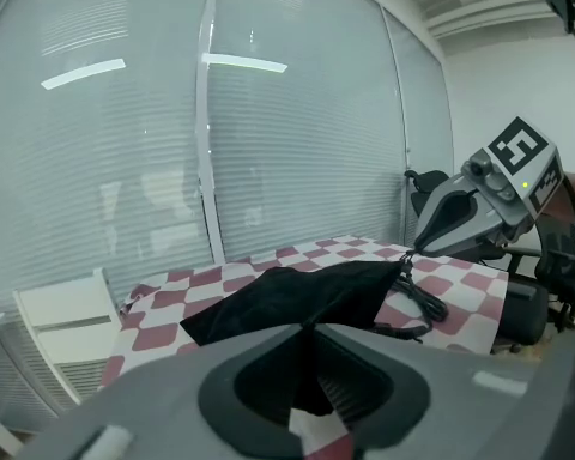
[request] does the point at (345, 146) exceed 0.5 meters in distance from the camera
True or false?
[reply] true
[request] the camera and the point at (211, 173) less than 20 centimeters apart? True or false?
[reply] false
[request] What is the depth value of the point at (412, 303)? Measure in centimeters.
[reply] 26.4 centimeters
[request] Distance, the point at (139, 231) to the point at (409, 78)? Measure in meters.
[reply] 1.695 meters
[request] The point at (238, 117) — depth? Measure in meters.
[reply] 0.534 meters
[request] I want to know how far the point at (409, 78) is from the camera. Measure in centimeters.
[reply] 86.7 centimeters
